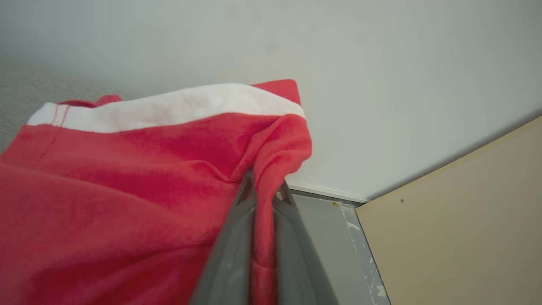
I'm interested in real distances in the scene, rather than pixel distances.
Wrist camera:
The spot at pixel (x=340, y=17) from the spot at pixel (x=405, y=113), distance? 0.265 meters
What's the spatial distance between the spot at pixel (x=319, y=124) and the spot at pixel (x=429, y=45)? 0.230 meters
the depth at the spot at pixel (x=506, y=162)? 0.452 meters
Which has more distance from the camera: the spot at pixel (x=405, y=113) or the spot at pixel (x=429, y=45)? The spot at pixel (x=405, y=113)
I need the actual distance from the spot at pixel (x=278, y=50) to the spot at pixel (x=78, y=58), not the on-screen one. 0.303 meters
Could you estimate how far the spot at pixel (x=319, y=124) is from the camera? 0.461 meters
is the spot at pixel (x=340, y=17) closer than 0.18 meters to the camera No
If I'm looking through this camera, how far away is the spot at pixel (x=78, y=58)? 0.298 meters
